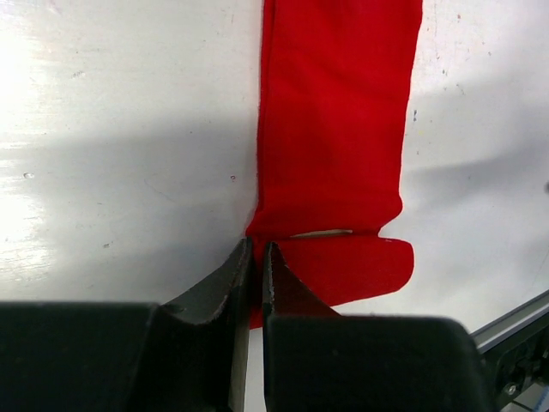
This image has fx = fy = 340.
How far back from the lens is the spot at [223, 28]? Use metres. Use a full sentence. The spot at [223, 28] appears at a camera distance of 0.129 metres.
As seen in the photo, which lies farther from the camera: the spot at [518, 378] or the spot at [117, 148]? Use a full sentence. Comparing how far the spot at [518, 378] and the spot at [117, 148] are from the camera, the farther is the spot at [518, 378].
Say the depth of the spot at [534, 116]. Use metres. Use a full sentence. In this image, the depth of the spot at [534, 116] is roughly 0.261 metres.
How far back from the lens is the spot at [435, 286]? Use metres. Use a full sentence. The spot at [435, 286] sits 0.242 metres from the camera.
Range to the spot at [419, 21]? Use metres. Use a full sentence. From the lens, the spot at [419, 21] is about 0.173 metres away.
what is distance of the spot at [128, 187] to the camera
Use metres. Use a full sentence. The spot at [128, 187] lies at roughly 0.125 metres from the camera.
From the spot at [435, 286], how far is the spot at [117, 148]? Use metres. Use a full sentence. Measured point to point, the spot at [435, 286] and the spot at [117, 148] are 0.226 metres apart.
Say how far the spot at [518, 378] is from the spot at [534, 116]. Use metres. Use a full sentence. The distance separating the spot at [518, 378] and the spot at [534, 116] is roughly 0.255 metres.
